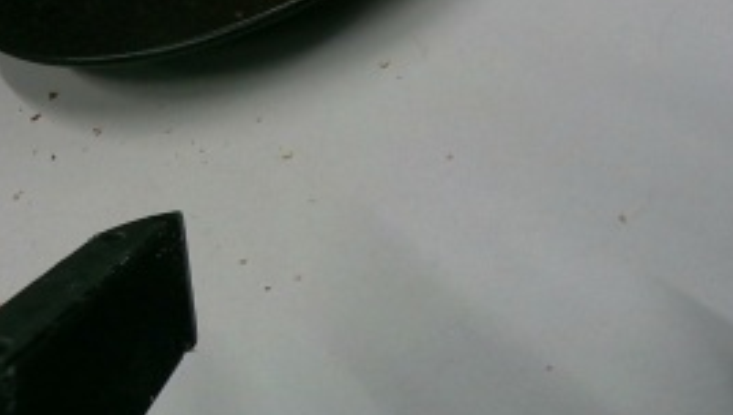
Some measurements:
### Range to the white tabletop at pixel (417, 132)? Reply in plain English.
Somewhere near 15.5 cm.

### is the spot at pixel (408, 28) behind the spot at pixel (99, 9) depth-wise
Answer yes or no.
no

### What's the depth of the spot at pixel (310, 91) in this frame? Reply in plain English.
Estimated at 17.6 cm.

